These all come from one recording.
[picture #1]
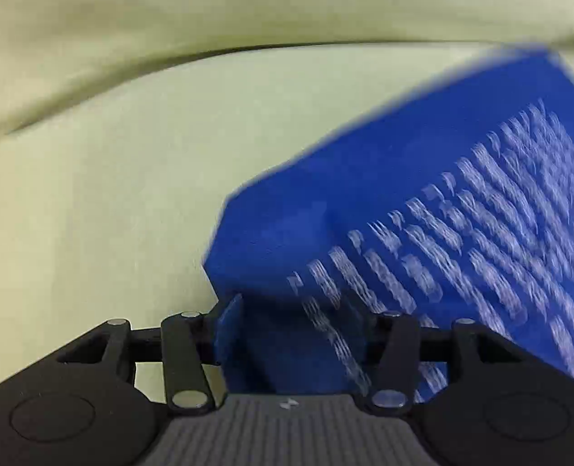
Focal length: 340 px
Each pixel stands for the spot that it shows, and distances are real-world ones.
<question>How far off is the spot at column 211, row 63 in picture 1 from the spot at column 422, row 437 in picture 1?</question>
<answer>Estimated: 389 mm.</answer>
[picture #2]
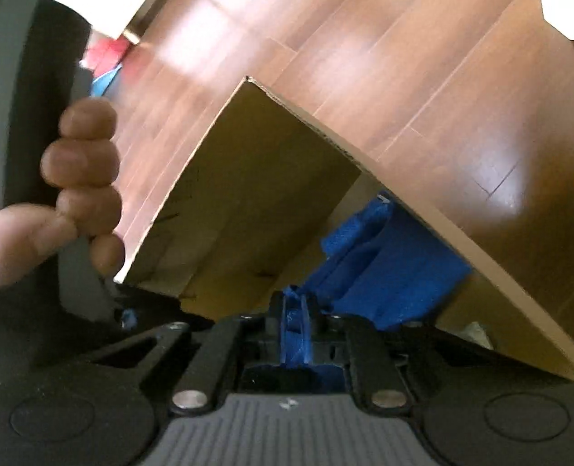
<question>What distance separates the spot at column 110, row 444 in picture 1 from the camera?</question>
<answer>45 mm from the camera.</answer>
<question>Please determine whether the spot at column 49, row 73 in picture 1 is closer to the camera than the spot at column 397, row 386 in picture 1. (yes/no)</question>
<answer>No</answer>
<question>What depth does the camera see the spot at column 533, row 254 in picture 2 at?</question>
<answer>The camera is 301 mm from the spot at column 533, row 254 in picture 2.</answer>
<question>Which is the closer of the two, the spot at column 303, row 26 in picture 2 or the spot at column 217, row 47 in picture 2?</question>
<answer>The spot at column 303, row 26 in picture 2 sits closer.</answer>
